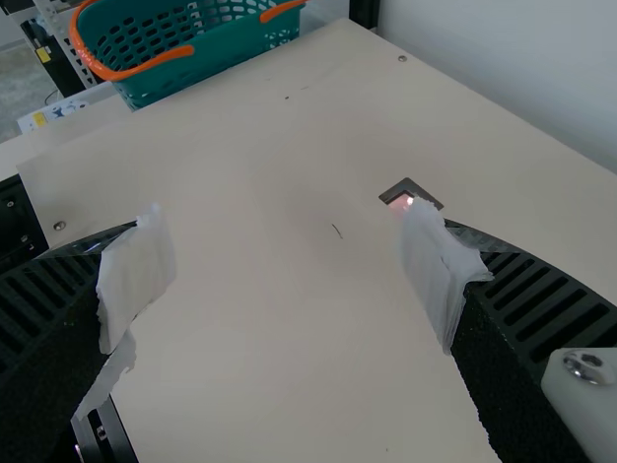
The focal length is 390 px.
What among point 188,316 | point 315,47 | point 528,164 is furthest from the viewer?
point 315,47

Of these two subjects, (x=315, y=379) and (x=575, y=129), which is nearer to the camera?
(x=315, y=379)

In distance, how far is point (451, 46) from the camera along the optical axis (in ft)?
2.002

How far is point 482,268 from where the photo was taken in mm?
83

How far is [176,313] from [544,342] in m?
0.390

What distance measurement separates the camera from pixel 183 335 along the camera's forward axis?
394mm

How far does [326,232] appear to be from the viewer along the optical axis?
449 millimetres

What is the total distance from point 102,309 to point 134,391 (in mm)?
337

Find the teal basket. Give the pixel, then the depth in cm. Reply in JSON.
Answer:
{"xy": [215, 55], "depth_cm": 61.8}

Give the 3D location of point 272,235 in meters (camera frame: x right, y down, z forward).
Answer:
(-0.042, 0.005, 0.452)

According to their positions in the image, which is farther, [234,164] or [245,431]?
[234,164]

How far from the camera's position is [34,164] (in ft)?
1.803

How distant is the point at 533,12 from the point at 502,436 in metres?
0.580

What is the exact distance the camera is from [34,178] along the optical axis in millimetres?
534

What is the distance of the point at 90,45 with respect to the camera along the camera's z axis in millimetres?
689

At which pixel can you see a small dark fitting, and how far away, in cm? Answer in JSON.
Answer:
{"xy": [414, 185], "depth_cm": 47.8}

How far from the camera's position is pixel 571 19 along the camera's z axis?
45.8 centimetres

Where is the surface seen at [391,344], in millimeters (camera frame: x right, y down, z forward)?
(80, 109, 373)

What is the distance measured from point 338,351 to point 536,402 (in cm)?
32.3
